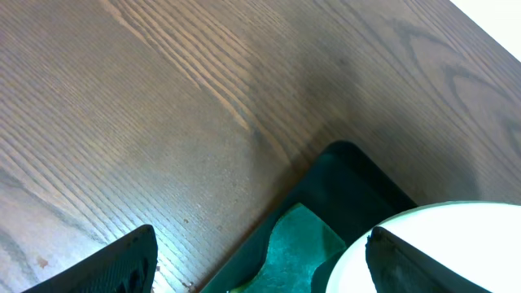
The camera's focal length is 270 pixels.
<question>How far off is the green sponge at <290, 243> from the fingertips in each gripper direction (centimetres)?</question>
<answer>2.8 to the right, then 13.0 down, then 12.3 forward</answer>
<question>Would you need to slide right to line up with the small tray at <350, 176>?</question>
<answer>Yes.</answer>
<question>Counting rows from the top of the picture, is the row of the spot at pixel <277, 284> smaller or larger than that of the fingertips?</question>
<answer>Larger.</answer>
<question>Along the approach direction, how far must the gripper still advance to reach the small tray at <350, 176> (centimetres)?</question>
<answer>19.2</answer>
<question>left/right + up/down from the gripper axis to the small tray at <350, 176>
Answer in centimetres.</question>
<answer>10.3 to the right, then 9.5 down</answer>
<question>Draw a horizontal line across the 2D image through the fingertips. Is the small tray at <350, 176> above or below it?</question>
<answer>Above.</answer>
